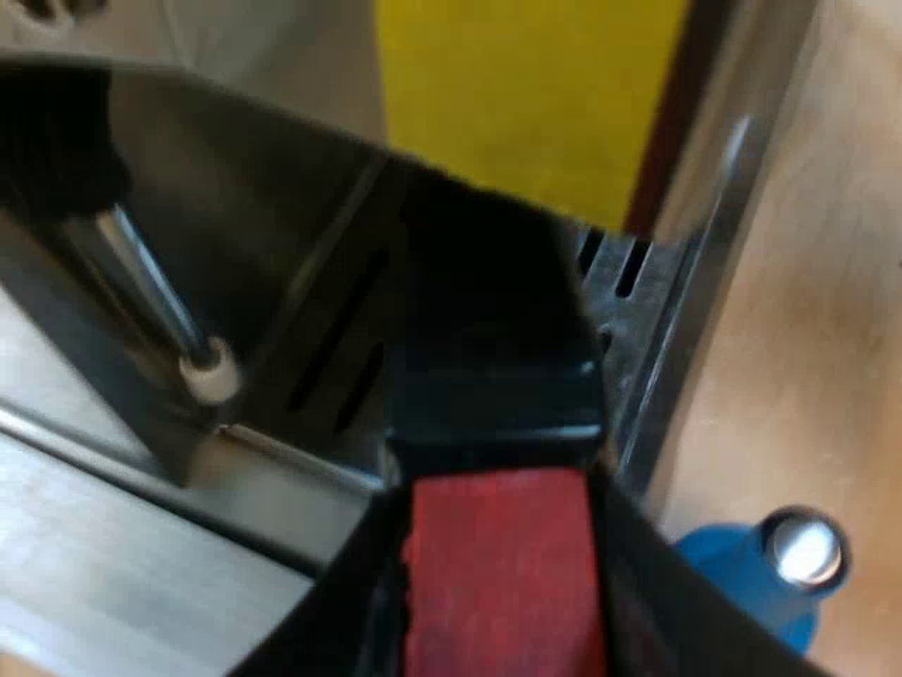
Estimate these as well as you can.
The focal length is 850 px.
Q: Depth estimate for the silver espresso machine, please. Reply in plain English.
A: Roughly 22.2 cm from the viewpoint.
